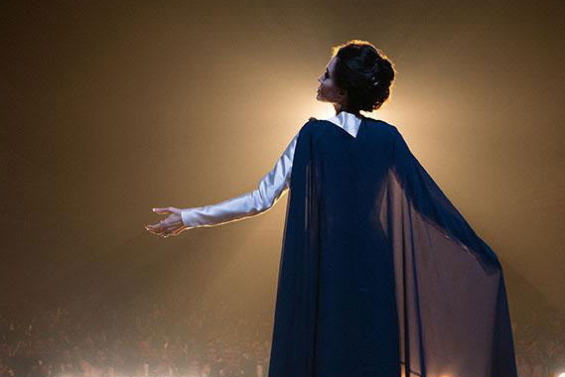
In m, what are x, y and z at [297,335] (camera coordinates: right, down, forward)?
(0.05, 0.51, 2.00)

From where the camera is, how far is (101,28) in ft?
20.3

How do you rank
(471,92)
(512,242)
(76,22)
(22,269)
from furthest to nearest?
(512,242) → (22,269) → (471,92) → (76,22)

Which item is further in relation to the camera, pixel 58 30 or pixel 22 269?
pixel 22 269

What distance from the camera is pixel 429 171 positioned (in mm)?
9491

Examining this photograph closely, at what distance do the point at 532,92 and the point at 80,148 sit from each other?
6.35 meters

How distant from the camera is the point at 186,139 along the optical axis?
8.94 metres

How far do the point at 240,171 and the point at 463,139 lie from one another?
3608 mm

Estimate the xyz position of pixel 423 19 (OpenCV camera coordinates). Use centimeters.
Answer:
(140, -166, 577)

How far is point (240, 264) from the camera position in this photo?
10691mm

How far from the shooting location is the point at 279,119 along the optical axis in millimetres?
7949

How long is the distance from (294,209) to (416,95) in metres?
5.57

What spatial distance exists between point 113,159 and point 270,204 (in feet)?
24.6

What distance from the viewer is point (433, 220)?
2177mm

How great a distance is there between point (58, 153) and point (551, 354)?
7.23m

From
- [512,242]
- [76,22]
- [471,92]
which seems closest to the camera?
[76,22]

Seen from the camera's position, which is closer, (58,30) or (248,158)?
(58,30)

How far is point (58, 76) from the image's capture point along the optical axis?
7.09 metres

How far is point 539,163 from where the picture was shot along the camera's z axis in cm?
894

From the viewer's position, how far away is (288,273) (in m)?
2.05

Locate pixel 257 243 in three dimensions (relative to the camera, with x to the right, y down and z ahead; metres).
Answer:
(-0.45, 1.03, 10.95)

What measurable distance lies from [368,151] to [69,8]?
15.2 feet

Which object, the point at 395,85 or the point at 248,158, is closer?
the point at 395,85
